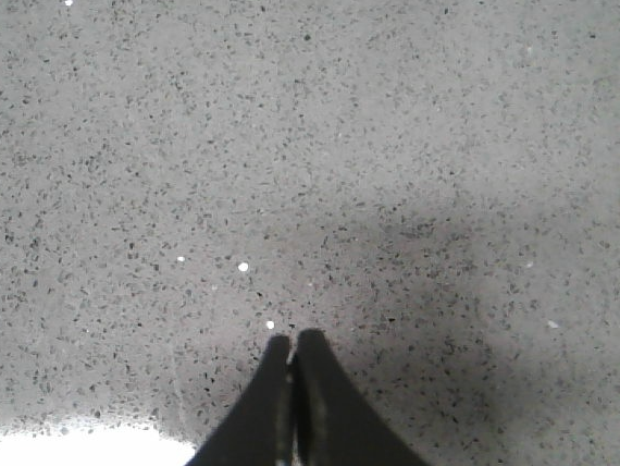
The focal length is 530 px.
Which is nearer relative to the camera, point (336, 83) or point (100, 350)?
point (100, 350)

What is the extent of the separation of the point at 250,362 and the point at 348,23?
17.3cm

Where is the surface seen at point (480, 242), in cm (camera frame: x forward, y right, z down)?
(25.2, 7.9, 0.4)

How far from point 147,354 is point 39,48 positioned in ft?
0.509

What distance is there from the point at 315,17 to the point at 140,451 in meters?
0.217

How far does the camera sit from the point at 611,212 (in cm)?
26.1

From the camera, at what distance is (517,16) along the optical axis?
28.1 cm

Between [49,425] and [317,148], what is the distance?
16.6 cm

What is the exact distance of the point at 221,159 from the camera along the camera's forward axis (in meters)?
0.251

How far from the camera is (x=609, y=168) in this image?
0.266 m

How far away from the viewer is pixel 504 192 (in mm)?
259

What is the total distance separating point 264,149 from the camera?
0.832ft

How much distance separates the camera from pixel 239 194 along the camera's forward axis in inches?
9.75

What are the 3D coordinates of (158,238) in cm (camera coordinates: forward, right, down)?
(24.0, -6.8, 0.3)

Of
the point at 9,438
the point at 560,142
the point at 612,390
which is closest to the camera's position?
the point at 9,438

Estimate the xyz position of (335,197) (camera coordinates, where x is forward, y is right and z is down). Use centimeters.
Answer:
(25.1, 1.2, -1.7)

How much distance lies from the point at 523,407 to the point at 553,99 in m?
0.149

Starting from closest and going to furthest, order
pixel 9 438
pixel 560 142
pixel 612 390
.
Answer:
1. pixel 9 438
2. pixel 612 390
3. pixel 560 142

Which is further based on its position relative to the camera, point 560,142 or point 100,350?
point 560,142

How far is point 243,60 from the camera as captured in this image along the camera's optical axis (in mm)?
263

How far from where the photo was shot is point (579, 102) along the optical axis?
273mm

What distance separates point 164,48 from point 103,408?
0.552ft
